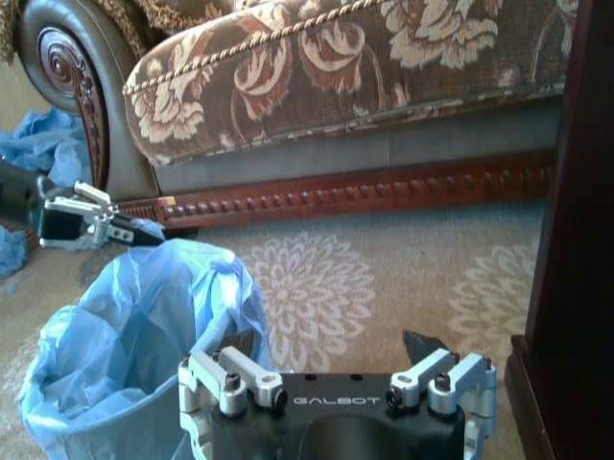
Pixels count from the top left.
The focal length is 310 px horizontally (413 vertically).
Judging from the image, how far is the bag at pixel (125, 316) from the spot at (59, 34), in meters? Answer in a sentence. The bag at pixel (125, 316) and the spot at (59, 34) are 0.763 m apart.
Judging from the image, how far is the spot at (452, 214) from the spot at (133, 436), in meters? Answer in a sentence. The spot at (452, 214) and the spot at (133, 436) are 0.838 m apart.
Judging from the image, how far is the spot at (478, 67) from the spot at (244, 199), in meters? Answer in a sentence. The spot at (478, 67) and the spot at (244, 199) are 0.594 m apart.
Judging from the image, how far is the spot at (280, 172) from the spot at (127, 348), in meters? Answer in a sentence. The spot at (280, 172) and the spot at (127, 348) are 0.536 m apart.
Do you think the bag at pixel (125, 316) or the spot at (244, 199) is closer to the camera? Answer in a sentence. Of the bag at pixel (125, 316) and the spot at (244, 199), the lower depth value goes to the bag at pixel (125, 316).
State how much farther from the camera the spot at (452, 214) is than the spot at (133, 436). (in meters) Answer in a sentence. The depth of the spot at (452, 214) minus the depth of the spot at (133, 436) comes out to 0.604 m.
